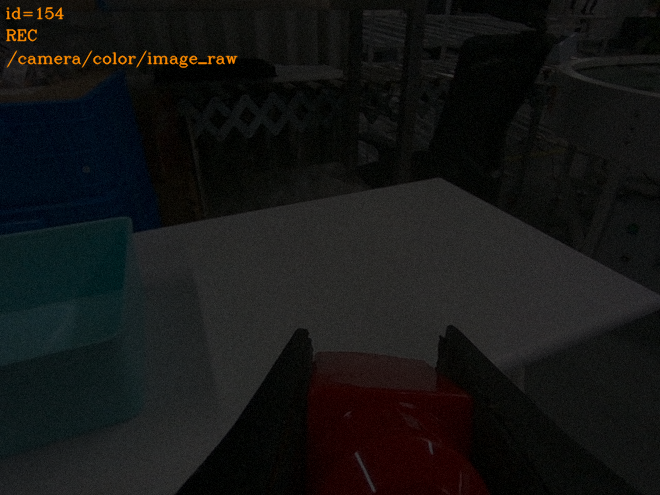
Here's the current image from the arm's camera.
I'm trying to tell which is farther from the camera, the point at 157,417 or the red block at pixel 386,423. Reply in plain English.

In this photo, of the point at 157,417 and the red block at pixel 386,423, the more distant one is the point at 157,417.

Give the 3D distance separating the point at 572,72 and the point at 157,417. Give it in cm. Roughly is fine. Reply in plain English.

distance from the point at 572,72 to the point at 157,417 is roughly 197 centimetres

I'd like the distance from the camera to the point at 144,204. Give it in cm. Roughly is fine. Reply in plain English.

The camera sees the point at 144,204 at a depth of 93 centimetres.

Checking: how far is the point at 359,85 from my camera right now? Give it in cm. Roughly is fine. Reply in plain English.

Measured from the camera, the point at 359,85 is 148 centimetres away.

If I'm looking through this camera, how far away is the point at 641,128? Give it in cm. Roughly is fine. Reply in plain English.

The camera's distance to the point at 641,128 comes out to 135 centimetres.

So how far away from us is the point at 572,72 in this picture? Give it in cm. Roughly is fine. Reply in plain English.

Seen from the camera, the point at 572,72 lies at a depth of 170 centimetres.

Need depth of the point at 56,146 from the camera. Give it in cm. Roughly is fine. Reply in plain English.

From the lens, the point at 56,146 is about 63 centimetres away.

